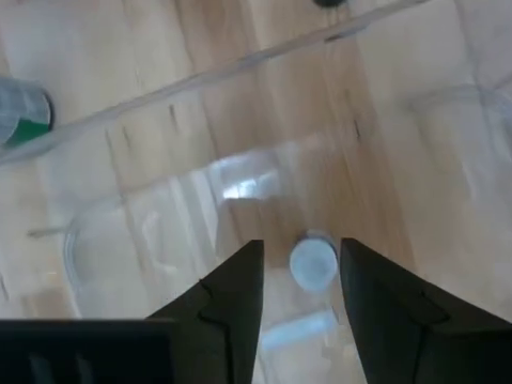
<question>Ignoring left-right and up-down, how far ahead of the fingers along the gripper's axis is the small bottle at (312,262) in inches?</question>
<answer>1.2 in</answer>
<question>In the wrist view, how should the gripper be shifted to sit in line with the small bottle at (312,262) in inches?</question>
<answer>0.3 in to the right, 0.8 in down</answer>
